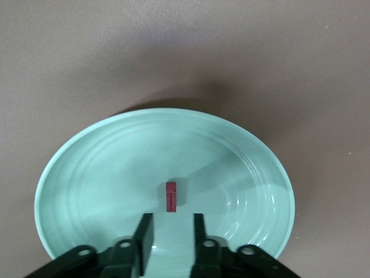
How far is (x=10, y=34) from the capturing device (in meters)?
0.138

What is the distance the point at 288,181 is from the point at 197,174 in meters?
0.067

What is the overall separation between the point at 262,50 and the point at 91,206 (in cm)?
17.7

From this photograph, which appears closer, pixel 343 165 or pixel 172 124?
pixel 172 124

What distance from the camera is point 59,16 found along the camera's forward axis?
0.444ft

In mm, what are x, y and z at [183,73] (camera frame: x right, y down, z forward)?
(-2, -46, 152)

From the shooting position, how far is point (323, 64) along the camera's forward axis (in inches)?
6.10

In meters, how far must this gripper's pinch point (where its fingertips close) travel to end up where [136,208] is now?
0.042

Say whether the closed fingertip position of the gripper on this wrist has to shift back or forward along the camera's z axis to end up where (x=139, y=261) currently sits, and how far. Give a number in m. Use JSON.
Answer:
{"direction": "back", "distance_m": 0.046}

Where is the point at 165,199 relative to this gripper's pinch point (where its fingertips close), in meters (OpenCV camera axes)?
(-0.007, -0.014, 0.023)

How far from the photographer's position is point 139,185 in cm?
18.1

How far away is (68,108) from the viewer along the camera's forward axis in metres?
0.158

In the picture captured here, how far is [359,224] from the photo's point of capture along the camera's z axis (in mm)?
217

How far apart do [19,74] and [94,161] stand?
0.246 feet

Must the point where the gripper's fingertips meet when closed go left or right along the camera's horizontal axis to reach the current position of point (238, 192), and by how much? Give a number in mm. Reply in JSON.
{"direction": "right", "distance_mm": 53}

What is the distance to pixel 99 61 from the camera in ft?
0.481

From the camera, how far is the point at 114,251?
0.111m

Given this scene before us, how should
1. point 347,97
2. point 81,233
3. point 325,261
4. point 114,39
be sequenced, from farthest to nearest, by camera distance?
point 325,261, point 81,233, point 347,97, point 114,39

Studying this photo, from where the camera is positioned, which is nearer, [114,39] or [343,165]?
[114,39]

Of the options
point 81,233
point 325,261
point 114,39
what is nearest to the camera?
point 114,39

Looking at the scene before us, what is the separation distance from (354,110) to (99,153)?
0.195 m

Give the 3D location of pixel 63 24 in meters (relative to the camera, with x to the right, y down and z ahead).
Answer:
(-0.076, -0.072, 0.137)

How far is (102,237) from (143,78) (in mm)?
143

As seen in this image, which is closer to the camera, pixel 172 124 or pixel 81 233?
pixel 172 124

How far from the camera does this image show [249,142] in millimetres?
151

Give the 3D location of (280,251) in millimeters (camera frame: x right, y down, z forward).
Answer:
(79, 93, 186)

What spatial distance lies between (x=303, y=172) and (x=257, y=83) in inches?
3.51
